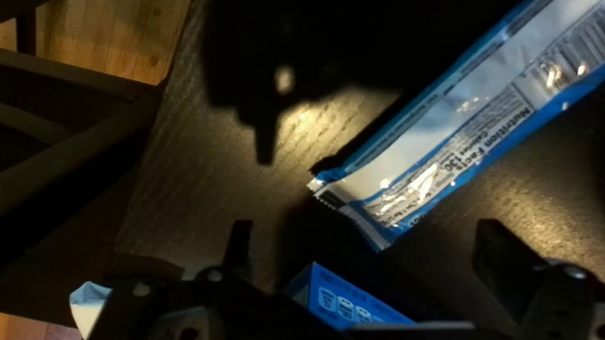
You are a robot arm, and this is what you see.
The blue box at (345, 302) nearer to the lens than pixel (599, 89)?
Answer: no
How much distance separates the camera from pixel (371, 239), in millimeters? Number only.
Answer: 211
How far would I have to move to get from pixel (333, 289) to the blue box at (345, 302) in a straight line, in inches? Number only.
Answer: 0.4
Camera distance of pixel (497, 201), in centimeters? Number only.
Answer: 20.4
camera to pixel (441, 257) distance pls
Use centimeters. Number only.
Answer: 22.5
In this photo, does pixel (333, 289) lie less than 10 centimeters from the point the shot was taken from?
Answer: no
